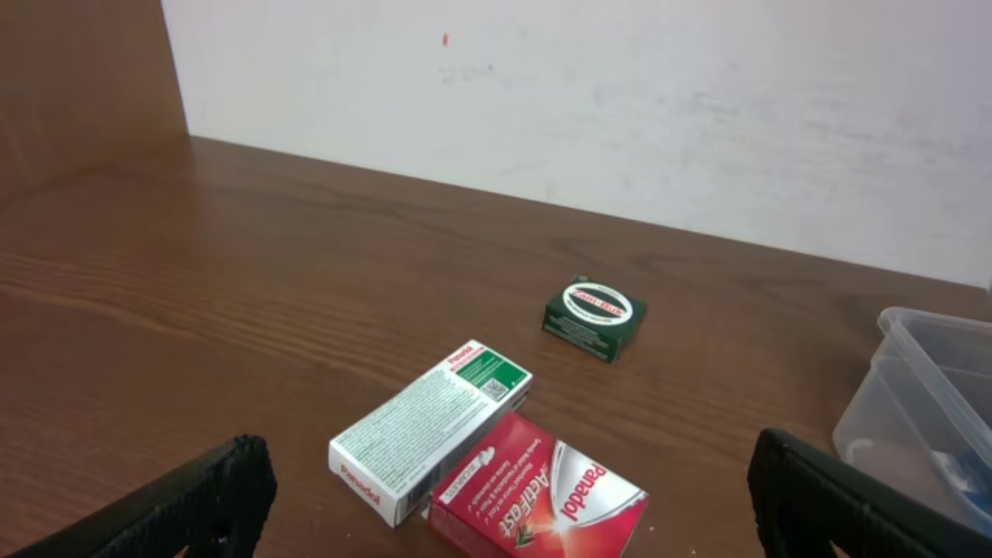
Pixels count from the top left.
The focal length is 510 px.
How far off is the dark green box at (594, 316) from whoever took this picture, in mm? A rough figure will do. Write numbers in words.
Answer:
Three hundred eighty-three millimetres
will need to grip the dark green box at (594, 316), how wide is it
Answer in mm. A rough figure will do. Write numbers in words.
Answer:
Sixty-six millimetres
